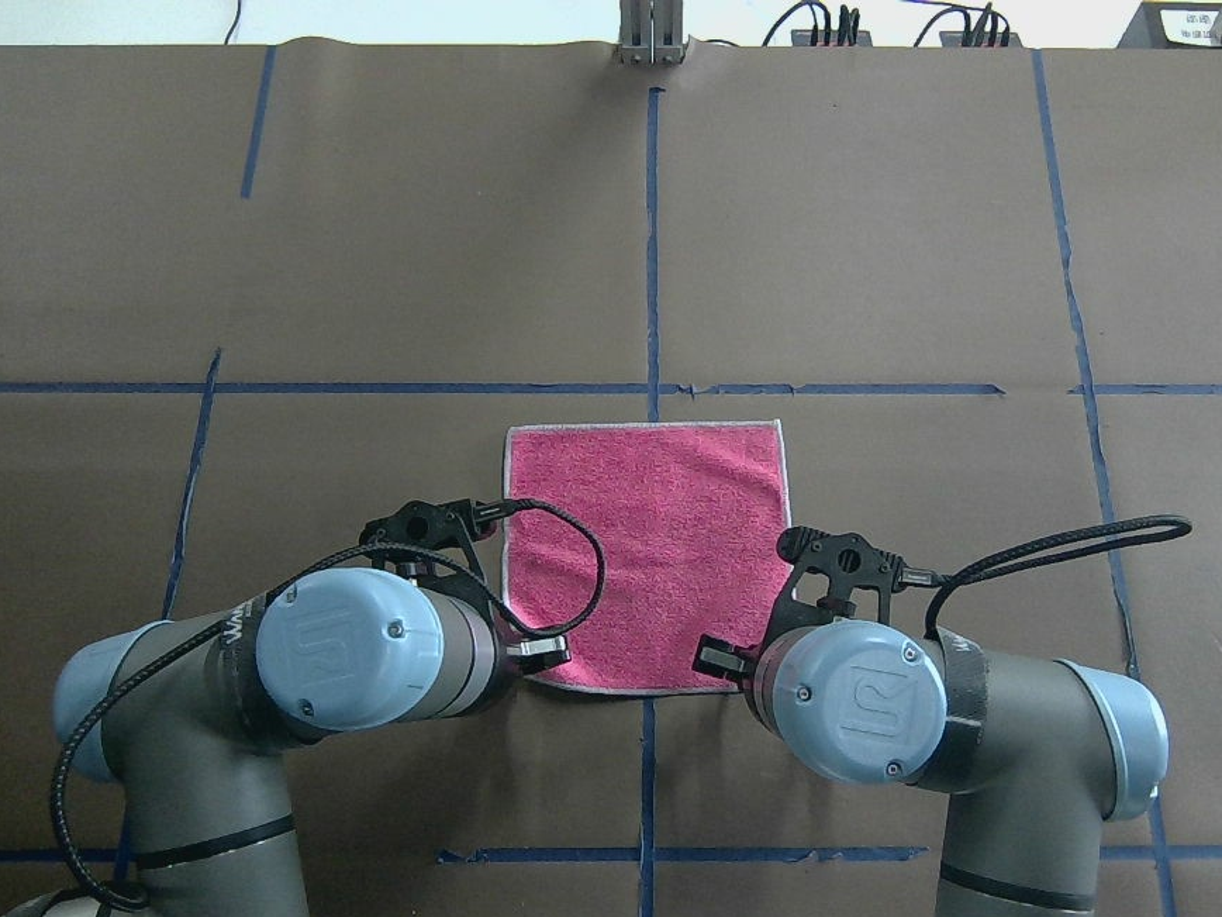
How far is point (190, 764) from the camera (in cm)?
47.8
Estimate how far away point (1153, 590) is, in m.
0.830
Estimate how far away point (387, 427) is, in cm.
88.6
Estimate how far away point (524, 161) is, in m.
0.984
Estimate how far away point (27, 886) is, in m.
0.737
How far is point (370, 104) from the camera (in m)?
1.017
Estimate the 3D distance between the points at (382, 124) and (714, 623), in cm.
61.2
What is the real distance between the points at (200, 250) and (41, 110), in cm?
25.0
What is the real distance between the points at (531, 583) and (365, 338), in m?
0.289
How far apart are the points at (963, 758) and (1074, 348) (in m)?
0.564
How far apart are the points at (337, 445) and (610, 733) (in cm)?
35.3
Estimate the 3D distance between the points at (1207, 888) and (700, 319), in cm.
62.7
